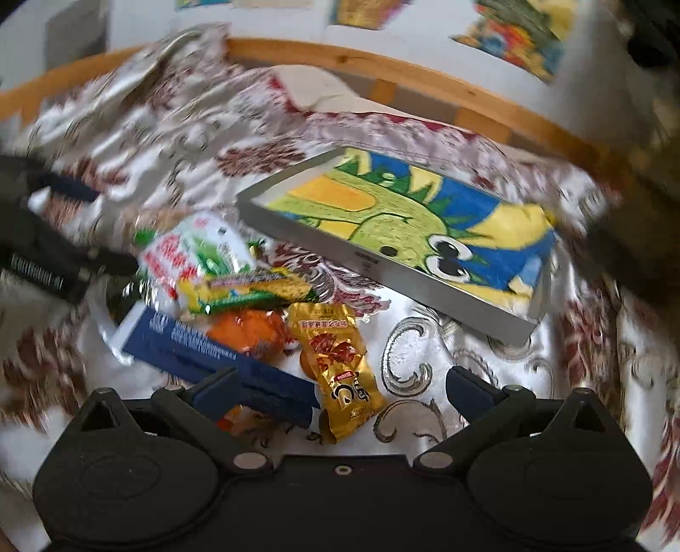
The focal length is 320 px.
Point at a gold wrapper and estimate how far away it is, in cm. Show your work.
Location: (334, 347)
Opposite edges: (315, 303), (362, 424)
Span in pixels = sqrt((362 - 315)^2 + (424 - 303)^2) = 130 px
Real span: about 9.9 cm
Depth = focal length * real span / span in pixels = 320 * 9.9 / 130 = 24.4 cm
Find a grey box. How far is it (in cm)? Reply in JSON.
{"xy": [485, 317], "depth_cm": 26.1}
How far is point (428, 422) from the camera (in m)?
0.227
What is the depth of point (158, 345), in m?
0.168
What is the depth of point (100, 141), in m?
0.368
